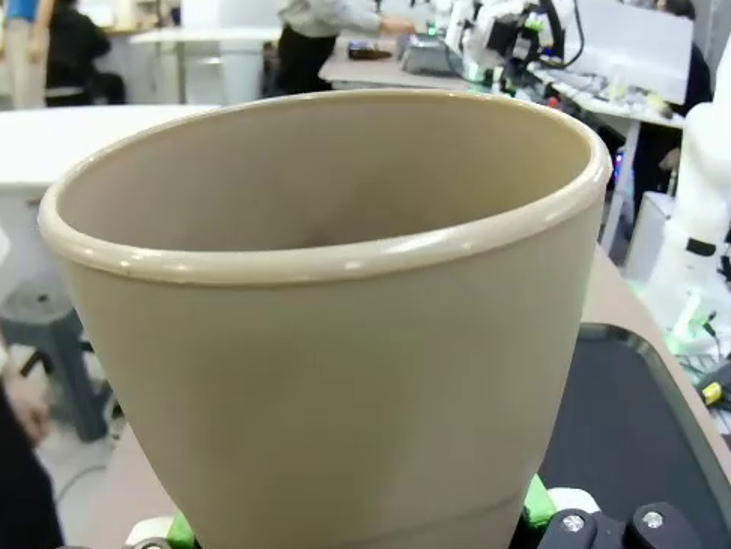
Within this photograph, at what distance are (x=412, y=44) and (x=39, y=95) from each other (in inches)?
82.46

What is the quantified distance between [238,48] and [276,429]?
375.9 centimetres

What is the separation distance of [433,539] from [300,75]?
90.51 inches

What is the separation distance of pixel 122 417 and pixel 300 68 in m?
1.528

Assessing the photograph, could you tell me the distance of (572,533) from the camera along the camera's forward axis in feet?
0.298

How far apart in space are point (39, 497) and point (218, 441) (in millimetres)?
727

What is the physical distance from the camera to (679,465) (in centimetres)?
44.4

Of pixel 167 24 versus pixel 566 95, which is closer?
pixel 566 95

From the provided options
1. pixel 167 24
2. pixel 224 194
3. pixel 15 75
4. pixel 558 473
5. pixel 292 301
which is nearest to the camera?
pixel 292 301

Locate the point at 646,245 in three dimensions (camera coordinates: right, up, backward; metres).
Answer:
(1.221, 0.119, -2.168)

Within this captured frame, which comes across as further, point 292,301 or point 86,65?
point 86,65

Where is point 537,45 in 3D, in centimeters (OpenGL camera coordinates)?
(26.6, 34.4, -75.5)

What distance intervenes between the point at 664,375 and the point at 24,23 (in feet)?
10.629

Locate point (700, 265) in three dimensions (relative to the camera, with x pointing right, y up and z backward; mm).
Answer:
(562, 13, -800)

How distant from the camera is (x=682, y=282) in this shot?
32.25 inches

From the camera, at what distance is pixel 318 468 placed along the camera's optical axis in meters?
0.065

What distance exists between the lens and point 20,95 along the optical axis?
252.7cm

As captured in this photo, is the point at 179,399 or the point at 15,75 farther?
the point at 15,75

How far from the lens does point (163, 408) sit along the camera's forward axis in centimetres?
6.5

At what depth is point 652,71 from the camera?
197.1 centimetres

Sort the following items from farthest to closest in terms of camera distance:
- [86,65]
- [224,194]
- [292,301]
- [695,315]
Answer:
[86,65]
[695,315]
[224,194]
[292,301]

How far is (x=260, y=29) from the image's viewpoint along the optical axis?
329.3 centimetres

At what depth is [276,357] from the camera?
0.056 meters
